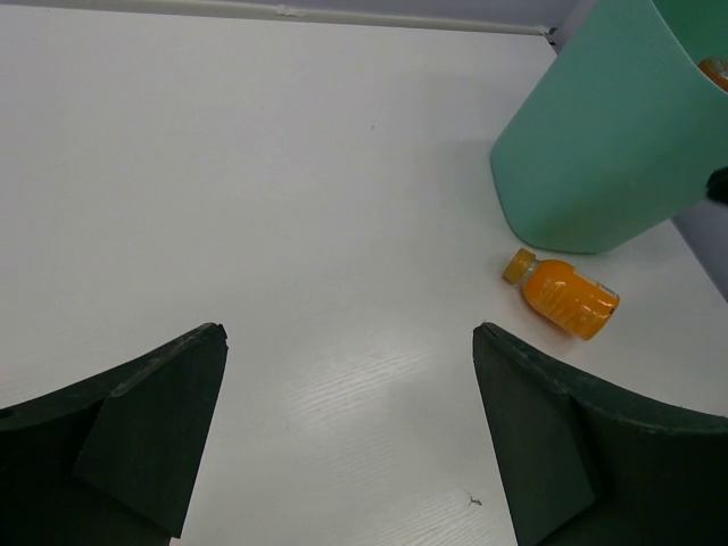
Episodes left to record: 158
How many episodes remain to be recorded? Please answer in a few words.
158 episodes
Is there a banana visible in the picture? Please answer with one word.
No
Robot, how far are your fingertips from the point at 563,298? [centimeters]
38.9
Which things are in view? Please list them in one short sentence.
In view are an orange bottle, a teal green container, a white surface and two dark gripper fingers.
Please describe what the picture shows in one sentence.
The picture shows a small orange bottle lying on a white surface beside a teal green container, with two dark gripper fingers in the foreground.
